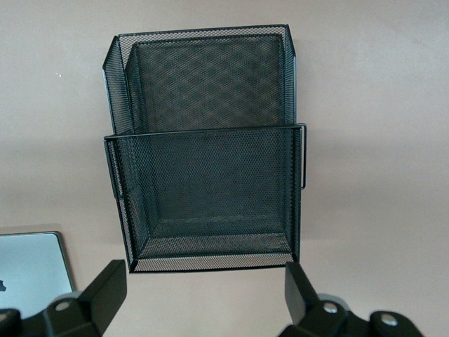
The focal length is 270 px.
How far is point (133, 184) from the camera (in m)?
0.416
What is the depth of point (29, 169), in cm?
51.0
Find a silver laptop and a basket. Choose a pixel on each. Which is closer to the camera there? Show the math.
Silver laptop: pixel (35, 277), depth ≈ 57.3 cm
Basket: pixel (208, 198), depth ≈ 51.5 cm
Depths: 51.5 < 57.3
Closer: basket
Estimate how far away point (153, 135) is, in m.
0.330
